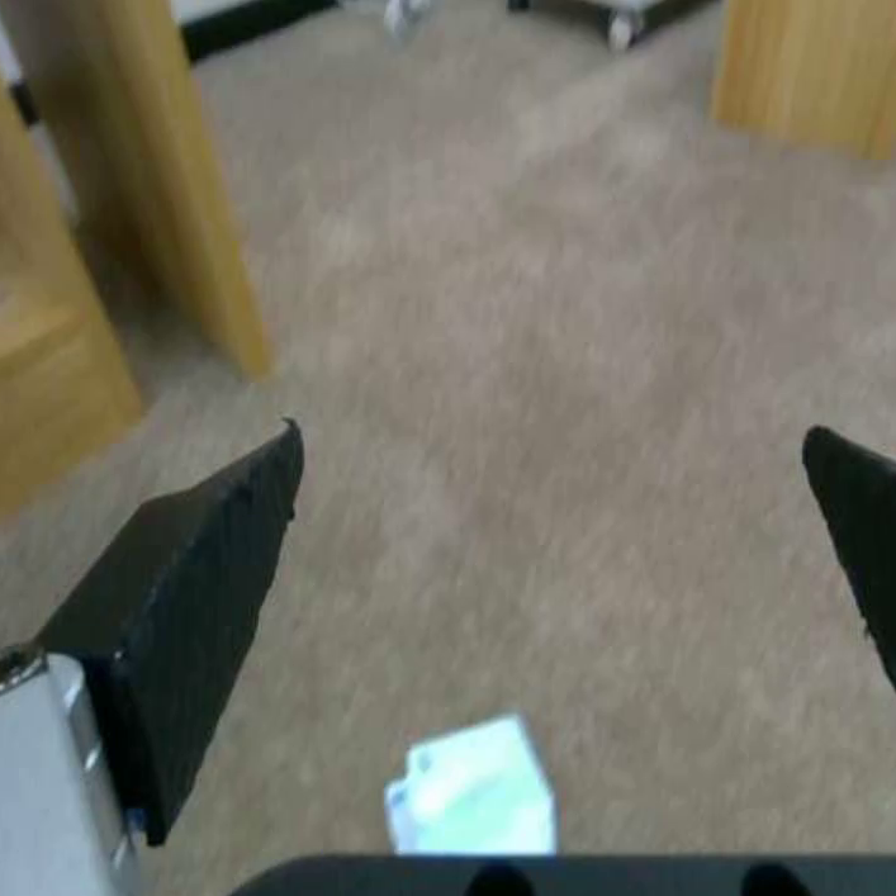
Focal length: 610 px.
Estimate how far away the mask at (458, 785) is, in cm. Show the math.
Physical size ≈ 9.4 cm
Edges: (388, 785), (549, 785)
Apparent size = 549 − 388 = 161 px
Distance = focal length × physical size ÷ apparent size = 610 × 9.4 ÷ 161 = 35.6 cm
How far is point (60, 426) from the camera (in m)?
0.49
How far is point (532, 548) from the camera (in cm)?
45.4
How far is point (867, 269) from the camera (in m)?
0.65
